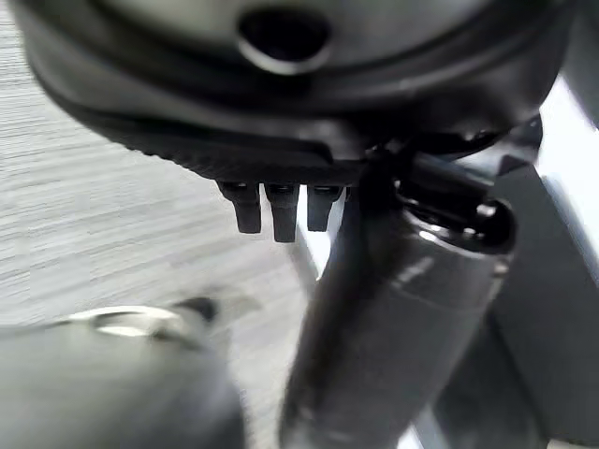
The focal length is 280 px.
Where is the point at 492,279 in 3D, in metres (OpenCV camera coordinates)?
(0.046, 0.011, 0.073)

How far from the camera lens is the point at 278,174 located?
3.15 inches

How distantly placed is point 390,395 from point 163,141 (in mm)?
99

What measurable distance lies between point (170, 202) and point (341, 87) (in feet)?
2.001

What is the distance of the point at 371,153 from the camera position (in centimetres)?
6.9

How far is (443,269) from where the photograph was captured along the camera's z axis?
7.1 cm

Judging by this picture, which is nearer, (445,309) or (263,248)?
(445,309)

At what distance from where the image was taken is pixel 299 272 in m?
0.649

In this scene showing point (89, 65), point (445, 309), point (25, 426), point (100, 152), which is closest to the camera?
point (89, 65)

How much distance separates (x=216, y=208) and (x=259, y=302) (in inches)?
8.78

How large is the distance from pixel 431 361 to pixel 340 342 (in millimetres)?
28

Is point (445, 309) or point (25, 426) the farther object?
point (25, 426)

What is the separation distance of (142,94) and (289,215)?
3.62 inches

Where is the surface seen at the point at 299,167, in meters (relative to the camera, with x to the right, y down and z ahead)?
(-0.003, -0.018, 0.076)

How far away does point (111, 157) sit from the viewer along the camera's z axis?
1.869ft

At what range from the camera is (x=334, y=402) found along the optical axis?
10.1 centimetres

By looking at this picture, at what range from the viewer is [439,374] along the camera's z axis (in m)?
0.084

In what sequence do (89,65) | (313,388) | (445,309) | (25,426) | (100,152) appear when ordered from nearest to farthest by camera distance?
(89,65) < (445,309) < (313,388) < (25,426) < (100,152)

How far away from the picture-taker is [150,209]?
0.570 m

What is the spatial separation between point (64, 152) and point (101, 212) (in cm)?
14.0

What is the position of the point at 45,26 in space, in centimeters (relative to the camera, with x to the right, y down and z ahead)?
(-4.3, -3.3, 4.4)

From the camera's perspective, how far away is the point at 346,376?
9.7 centimetres

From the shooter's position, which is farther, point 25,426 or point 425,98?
point 25,426
